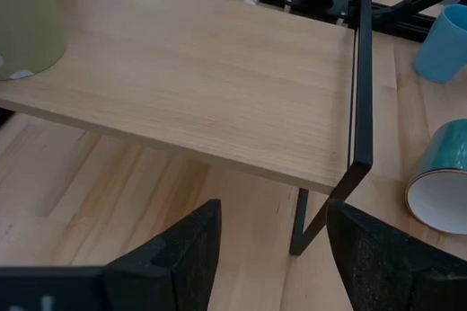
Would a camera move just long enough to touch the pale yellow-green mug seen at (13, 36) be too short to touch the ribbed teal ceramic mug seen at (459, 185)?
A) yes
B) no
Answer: A
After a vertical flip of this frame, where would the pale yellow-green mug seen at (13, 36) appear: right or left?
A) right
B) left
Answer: B
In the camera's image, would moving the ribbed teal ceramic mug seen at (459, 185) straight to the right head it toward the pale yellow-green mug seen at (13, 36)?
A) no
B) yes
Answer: A
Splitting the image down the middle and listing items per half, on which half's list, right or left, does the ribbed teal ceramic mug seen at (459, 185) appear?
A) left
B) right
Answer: B
